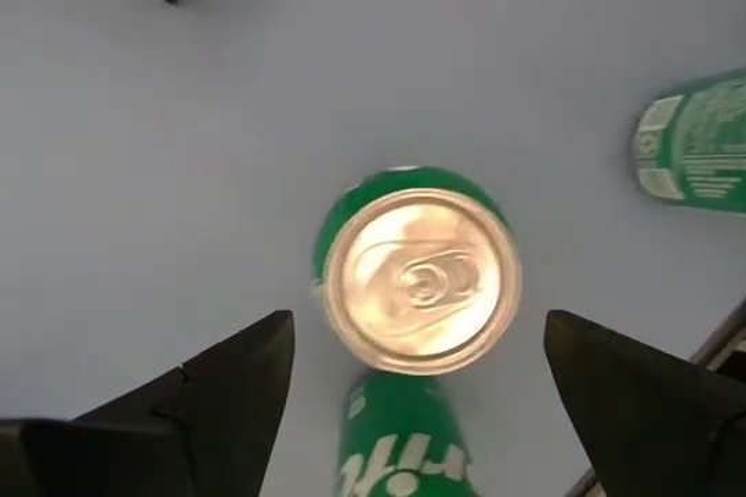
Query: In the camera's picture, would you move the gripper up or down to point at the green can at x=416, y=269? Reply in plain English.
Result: Going by the hand-eye camera, the hand must shift toward the green can at x=416, y=269 up.
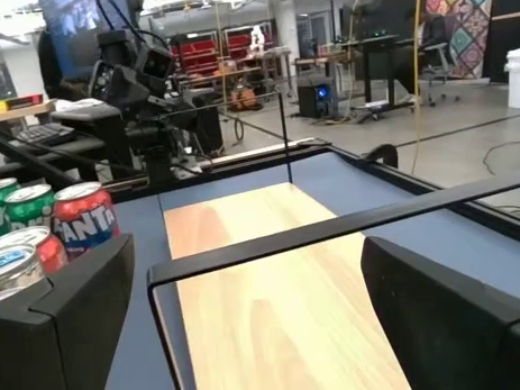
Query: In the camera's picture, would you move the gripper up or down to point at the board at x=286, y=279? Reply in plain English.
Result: Going by the hand-eye camera, the hand must shift toward the board at x=286, y=279 down.
